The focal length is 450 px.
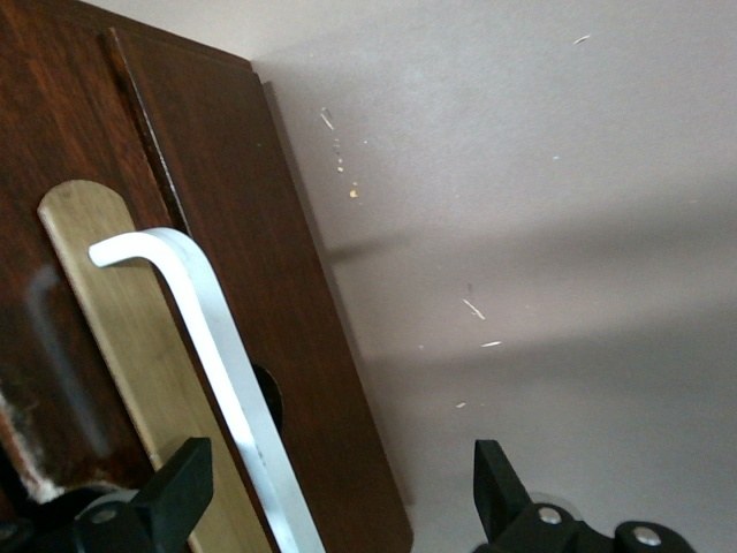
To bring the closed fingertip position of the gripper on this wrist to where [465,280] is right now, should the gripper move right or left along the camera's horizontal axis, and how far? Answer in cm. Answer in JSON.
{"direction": "right", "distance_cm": 6.6}

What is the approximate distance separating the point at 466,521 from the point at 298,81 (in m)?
0.31

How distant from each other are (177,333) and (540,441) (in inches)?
8.89

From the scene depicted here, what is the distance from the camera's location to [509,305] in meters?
0.26

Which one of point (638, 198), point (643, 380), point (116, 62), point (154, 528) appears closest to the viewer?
point (154, 528)

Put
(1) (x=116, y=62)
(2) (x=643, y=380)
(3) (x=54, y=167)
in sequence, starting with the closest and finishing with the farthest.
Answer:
(3) (x=54, y=167) → (1) (x=116, y=62) → (2) (x=643, y=380)

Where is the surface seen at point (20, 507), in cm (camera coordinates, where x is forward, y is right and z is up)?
(11.1, -8.8, -5.7)

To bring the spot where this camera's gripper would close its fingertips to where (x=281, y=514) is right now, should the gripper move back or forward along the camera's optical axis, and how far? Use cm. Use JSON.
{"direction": "back", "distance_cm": 2.2}

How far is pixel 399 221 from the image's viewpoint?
26.7 cm

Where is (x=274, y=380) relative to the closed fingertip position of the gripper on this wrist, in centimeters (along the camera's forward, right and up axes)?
(4.3, -3.5, 1.6)

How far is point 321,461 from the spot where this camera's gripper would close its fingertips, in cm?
7.2

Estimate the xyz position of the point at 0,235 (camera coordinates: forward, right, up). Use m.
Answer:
(0.116, -0.098, 0.012)

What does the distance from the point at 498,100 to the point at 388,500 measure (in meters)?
0.25

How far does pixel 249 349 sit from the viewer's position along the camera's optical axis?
196mm

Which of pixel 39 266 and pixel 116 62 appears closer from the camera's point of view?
pixel 39 266

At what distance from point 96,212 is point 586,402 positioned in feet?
0.86

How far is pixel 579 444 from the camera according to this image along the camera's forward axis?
269 mm

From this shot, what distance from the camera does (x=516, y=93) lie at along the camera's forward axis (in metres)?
0.23

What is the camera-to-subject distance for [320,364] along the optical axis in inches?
9.85

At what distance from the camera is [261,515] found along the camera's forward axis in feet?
0.56

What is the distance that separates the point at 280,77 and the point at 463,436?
0.829ft

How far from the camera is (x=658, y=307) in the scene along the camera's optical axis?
0.772ft

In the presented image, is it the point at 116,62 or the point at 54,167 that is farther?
the point at 116,62

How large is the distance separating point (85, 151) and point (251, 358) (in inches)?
3.95

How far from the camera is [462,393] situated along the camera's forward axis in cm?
28.4

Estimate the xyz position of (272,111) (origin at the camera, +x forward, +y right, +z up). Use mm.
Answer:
(273, -61, 105)

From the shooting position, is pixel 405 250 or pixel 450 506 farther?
pixel 450 506
